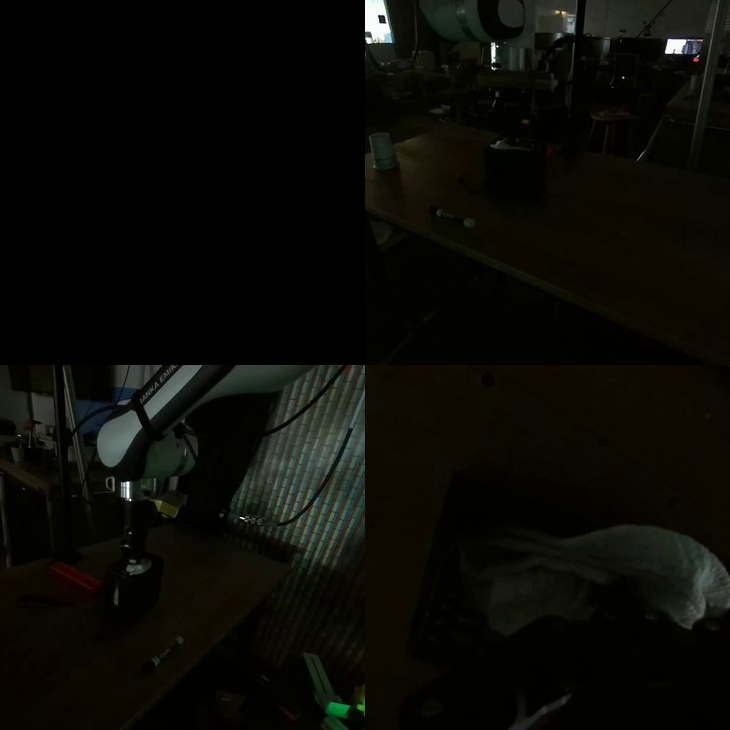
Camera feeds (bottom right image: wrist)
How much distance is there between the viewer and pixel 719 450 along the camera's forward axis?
0.274m

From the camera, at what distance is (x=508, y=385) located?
253 mm

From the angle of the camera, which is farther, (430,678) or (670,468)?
(430,678)

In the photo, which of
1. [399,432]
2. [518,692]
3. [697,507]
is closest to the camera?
[518,692]

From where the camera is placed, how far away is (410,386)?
249 millimetres

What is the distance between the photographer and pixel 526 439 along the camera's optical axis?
264mm

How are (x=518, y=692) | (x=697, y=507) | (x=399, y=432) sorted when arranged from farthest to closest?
1. (x=697, y=507)
2. (x=399, y=432)
3. (x=518, y=692)

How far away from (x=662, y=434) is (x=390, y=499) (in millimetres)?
202

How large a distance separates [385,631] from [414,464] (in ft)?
0.445

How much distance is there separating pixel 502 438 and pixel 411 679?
0.692 ft

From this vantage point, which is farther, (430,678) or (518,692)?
(430,678)

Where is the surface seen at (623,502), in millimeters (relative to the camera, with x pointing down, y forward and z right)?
(-34, 281, 57)

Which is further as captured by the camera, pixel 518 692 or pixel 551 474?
pixel 551 474

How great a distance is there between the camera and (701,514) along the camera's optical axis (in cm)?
28.7

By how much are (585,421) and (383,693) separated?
0.274m

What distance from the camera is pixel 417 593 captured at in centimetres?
29.0

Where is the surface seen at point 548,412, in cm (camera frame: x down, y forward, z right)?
(-9.5, 26.0, 0.1)

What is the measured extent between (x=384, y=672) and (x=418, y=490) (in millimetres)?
156

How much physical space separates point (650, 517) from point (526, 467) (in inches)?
3.99

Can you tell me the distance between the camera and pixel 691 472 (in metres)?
0.278

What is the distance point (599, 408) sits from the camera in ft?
0.857

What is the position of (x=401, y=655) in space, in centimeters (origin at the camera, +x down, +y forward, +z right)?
(8.9, 30.3, -12.0)

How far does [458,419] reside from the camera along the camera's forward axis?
257mm
